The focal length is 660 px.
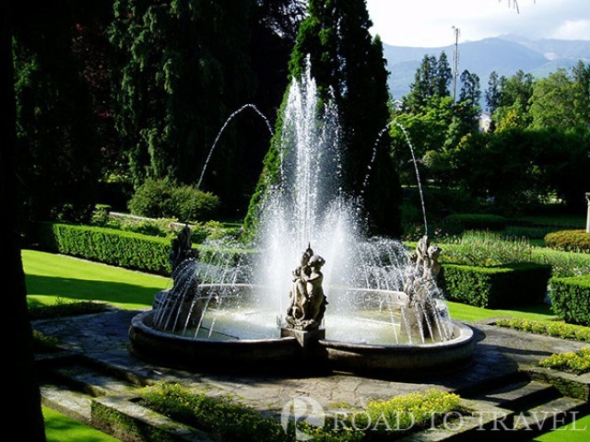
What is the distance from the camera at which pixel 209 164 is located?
30672 mm

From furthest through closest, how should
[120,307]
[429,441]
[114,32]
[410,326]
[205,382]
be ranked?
[114,32], [120,307], [410,326], [205,382], [429,441]

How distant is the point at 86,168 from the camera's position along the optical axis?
22734 millimetres

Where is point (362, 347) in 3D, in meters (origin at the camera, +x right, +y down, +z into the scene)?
(0.85, 1.58, 8.29)

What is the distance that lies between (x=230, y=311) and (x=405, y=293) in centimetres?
327

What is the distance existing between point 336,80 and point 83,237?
29.5 feet

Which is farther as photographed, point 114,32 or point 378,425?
point 114,32

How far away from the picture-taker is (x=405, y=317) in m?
10.4

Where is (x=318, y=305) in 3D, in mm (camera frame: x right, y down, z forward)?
(308, 1105, 8695)

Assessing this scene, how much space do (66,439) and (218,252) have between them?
10169 mm

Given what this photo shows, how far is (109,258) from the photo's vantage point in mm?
19000

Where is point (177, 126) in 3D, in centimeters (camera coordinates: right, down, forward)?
(-524, -421, 2958)

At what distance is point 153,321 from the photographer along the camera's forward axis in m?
10.2

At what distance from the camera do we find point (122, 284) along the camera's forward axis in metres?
15.9

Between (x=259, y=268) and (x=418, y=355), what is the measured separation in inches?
300

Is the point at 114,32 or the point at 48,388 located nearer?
the point at 48,388

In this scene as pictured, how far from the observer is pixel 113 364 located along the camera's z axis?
8.64 meters

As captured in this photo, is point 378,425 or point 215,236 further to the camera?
point 215,236

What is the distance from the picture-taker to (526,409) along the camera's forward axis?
7.98 meters

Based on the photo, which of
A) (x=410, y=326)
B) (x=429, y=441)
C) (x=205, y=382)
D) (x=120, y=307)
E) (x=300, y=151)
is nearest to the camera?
(x=429, y=441)

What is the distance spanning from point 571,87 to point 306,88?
51.0m

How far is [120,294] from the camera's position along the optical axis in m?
14.6

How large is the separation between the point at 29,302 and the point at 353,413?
8.57 m
